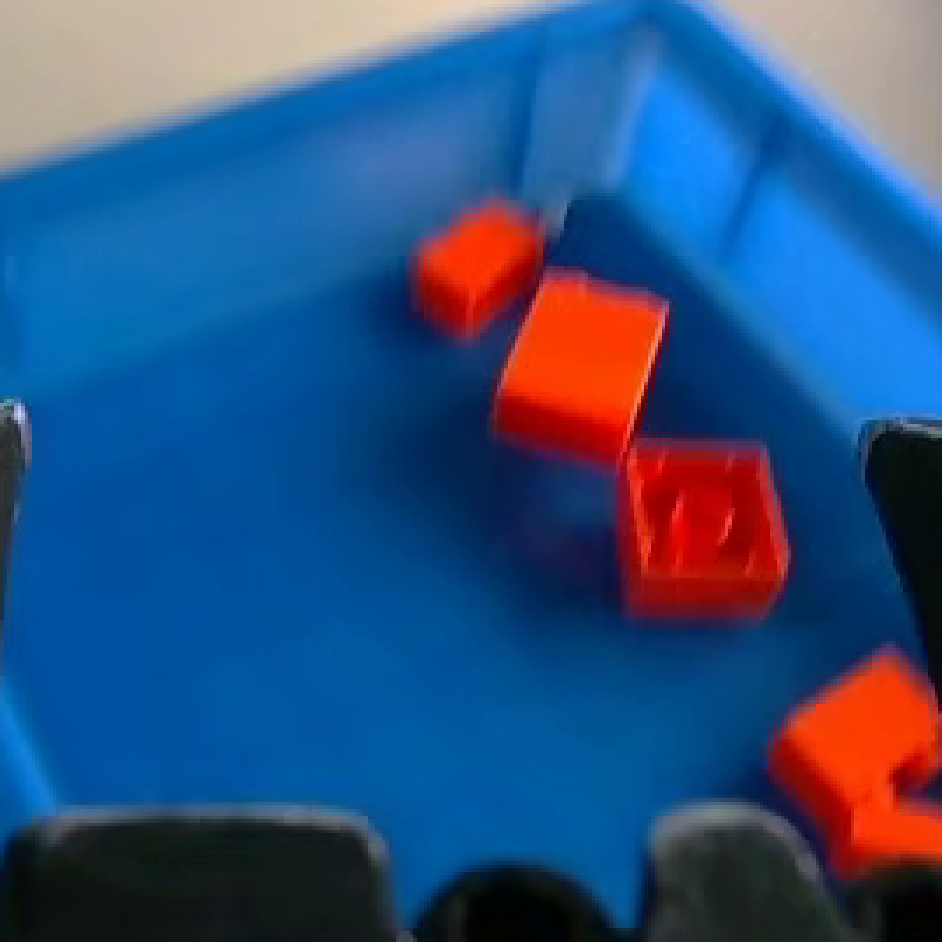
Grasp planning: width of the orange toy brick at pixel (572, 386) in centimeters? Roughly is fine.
3
